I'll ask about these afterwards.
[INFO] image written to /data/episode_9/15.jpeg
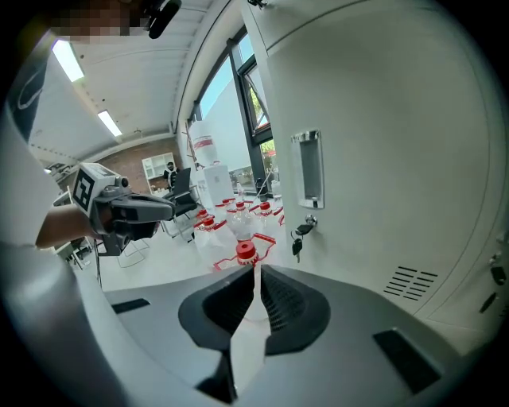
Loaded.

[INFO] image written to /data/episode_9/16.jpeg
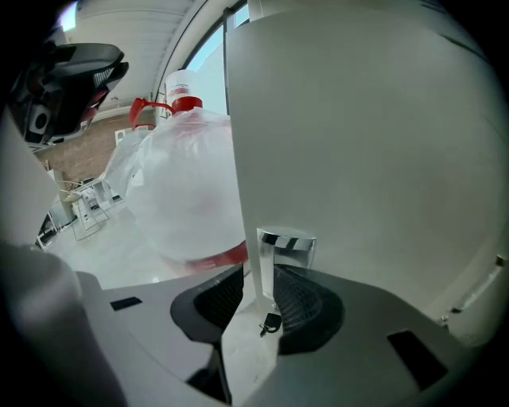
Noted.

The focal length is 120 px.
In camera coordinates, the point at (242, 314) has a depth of 0.26 metres.
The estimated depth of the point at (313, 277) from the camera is 0.07 metres.
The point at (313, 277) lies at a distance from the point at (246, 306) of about 0.31 metres.
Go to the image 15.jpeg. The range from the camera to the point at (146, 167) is 3.16 metres.
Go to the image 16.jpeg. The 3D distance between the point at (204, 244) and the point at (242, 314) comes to 0.25 metres.
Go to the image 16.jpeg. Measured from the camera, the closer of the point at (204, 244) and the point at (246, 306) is the point at (204, 244).
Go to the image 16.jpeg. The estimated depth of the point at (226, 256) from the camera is 0.19 metres.
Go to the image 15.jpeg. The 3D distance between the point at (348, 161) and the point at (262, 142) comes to 1.28 metres.
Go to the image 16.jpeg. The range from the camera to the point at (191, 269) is 0.17 metres.
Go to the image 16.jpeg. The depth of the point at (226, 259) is 0.19 metres.
